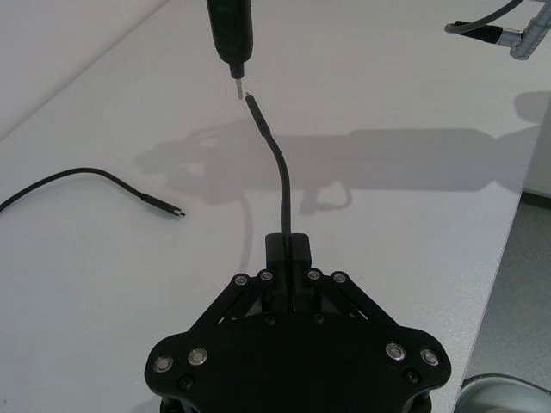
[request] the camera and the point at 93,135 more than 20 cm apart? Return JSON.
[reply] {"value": true}
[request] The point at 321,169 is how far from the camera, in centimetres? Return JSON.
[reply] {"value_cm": 28.3}
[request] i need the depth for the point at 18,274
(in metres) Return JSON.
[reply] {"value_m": 0.222}
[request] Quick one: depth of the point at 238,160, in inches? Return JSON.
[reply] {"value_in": 11.5}
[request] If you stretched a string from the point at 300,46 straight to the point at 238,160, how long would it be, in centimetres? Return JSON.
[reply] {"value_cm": 22.5}
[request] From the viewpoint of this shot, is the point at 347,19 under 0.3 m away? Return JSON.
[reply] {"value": false}
